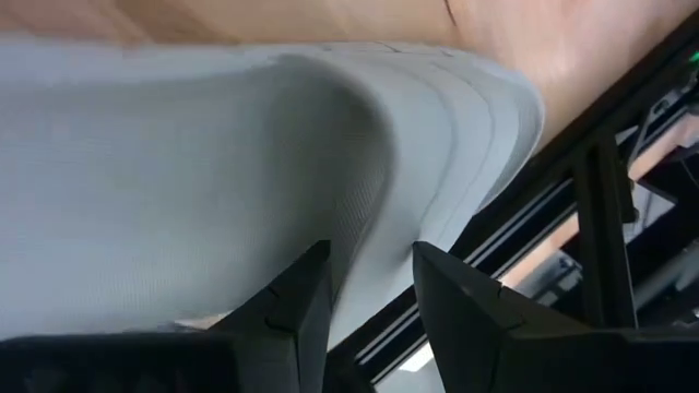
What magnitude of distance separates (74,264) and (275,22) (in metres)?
0.11

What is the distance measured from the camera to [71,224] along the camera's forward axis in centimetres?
11.7

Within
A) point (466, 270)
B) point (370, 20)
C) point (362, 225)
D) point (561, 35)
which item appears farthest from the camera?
point (561, 35)

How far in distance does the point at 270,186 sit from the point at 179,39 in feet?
0.19

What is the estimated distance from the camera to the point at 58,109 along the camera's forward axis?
9.9 centimetres

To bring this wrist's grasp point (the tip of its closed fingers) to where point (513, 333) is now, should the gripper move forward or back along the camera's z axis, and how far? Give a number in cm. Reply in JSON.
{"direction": "back", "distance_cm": 5.1}

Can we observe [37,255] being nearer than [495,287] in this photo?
No

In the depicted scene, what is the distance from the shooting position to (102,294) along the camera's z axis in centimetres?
13.4

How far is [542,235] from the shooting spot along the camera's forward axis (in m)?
0.23

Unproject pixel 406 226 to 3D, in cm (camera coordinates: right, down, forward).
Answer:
(1.9, 1.0, 11.4)

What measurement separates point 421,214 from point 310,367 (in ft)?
0.21

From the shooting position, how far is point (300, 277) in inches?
3.06

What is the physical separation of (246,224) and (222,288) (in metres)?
0.03

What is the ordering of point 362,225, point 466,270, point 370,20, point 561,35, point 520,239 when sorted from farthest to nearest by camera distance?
point 520,239
point 561,35
point 370,20
point 362,225
point 466,270

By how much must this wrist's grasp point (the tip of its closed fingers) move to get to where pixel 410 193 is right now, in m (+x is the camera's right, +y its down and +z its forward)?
(0.008, -0.019, -0.002)

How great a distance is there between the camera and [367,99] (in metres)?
0.09

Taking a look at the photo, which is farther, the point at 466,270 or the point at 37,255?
the point at 37,255

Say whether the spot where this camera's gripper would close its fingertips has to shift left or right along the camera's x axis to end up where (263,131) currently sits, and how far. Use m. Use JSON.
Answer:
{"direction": "left", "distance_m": 0.040}

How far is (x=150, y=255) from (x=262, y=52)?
0.288ft

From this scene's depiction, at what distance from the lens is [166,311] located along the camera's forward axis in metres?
0.15

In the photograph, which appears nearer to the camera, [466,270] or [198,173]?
[466,270]

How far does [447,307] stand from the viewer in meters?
0.08

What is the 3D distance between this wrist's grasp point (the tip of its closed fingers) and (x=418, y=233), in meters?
0.02

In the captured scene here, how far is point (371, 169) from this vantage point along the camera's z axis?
0.350ft

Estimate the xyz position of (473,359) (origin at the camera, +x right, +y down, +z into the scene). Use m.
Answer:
(0.025, 0.033, 0.070)

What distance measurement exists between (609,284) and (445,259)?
154mm

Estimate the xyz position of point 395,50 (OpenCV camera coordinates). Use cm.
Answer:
(1.8, -5.3, 13.0)
